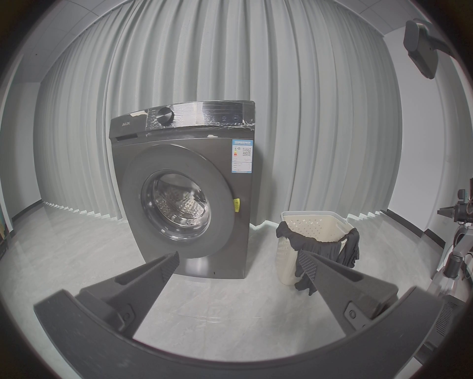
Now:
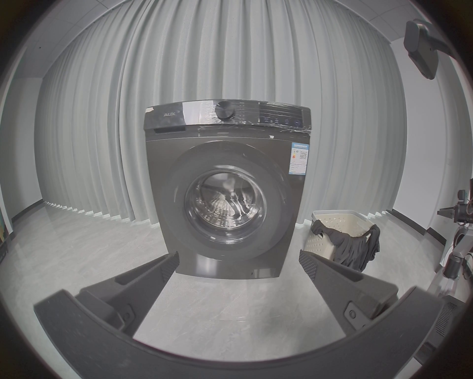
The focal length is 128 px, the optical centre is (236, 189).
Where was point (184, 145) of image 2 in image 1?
[137, 150]
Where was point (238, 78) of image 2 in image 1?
[209, 79]
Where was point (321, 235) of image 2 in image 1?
[286, 238]
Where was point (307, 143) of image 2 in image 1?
[251, 138]
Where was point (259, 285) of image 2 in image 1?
[223, 285]
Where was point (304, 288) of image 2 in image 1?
[270, 293]
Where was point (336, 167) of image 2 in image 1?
[319, 165]
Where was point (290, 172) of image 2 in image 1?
[233, 170]
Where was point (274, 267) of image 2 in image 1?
[236, 268]
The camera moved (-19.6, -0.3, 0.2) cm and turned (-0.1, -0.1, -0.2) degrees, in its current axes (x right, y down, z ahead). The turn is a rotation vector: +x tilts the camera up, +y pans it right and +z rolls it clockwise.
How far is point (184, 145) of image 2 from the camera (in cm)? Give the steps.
Same point in image 1: (137, 150)
Lens distortion: too large to triangulate
Depth by eye ≈ 39.7 cm
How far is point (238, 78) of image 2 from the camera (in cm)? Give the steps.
Same point in image 1: (209, 79)
Lens distortion: too large to triangulate
Depth by eye ≈ 72.4 cm
